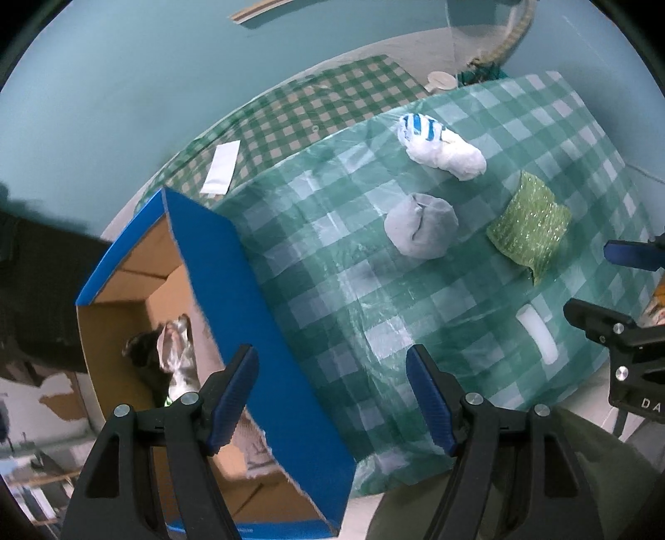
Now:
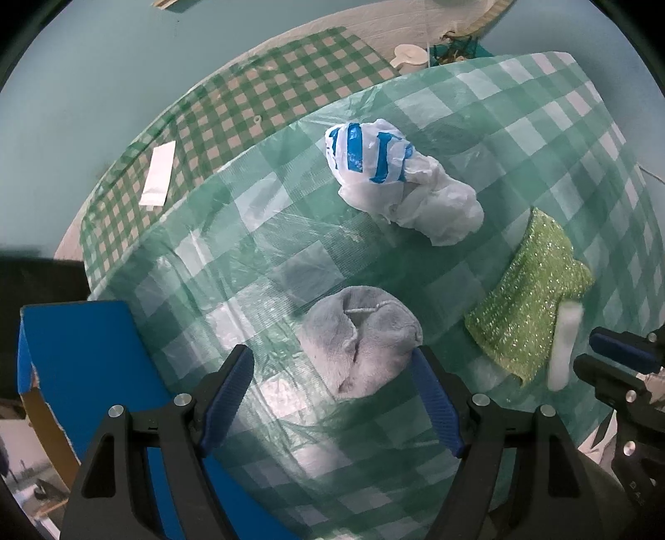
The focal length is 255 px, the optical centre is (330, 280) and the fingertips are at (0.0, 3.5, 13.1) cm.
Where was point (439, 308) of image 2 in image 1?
[467, 220]
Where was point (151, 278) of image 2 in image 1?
[263, 202]
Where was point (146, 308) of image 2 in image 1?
[253, 225]
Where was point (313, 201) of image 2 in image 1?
[388, 159]
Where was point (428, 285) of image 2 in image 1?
[459, 206]
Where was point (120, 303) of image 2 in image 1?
[228, 221]
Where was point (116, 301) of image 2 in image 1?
[226, 219]
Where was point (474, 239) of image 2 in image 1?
[483, 181]
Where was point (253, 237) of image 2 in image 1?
[350, 176]
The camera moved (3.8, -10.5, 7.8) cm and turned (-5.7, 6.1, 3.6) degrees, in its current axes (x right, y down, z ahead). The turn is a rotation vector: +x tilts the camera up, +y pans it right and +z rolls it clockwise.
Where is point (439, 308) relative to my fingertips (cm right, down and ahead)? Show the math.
In image 1: (467, 220)
Lens distortion: too large to triangulate
Depth by eye ≈ 14.6 cm
Right of the camera ≈ 6.7 cm
Down from the camera ≈ 1.8 cm
Offset = (right, down, depth) - fingertips = (6.7, 1.8, 14.6) - (0.0, 3.5, 13.1) = (6.7, -1.7, 1.5) cm
Between the fingers? no
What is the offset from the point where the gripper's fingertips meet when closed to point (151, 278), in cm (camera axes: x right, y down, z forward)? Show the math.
In image 1: (263, 202)
Lens distortion: large, but it has little effect on this depth
With the camera's turn undone = (263, 202) rotated by (5.7, -6.1, -3.6) degrees = (224, 175)
Parallax in y = 175 - 278 = -103 px
Pixels from centre = 175 - 280 = -105 px
Depth = (focal length × move down - pixels from centre × move ahead) / parallax = (255 × (-10.5) - (-105) × 7.8) / (-103) = (-2677.5 - (-819)) / (-103) = -1858.5 / (-103) = 18.0 cm
Right of the camera ≈ -15.4 cm
Down from the camera ≈ -0.1 cm
Offset = (right, down, depth) - fingertips = (-15.4, -0.1, 18.0) - (0.0, 3.5, 13.1) = (-15.4, -3.6, 4.9) cm
Between the fingers? no
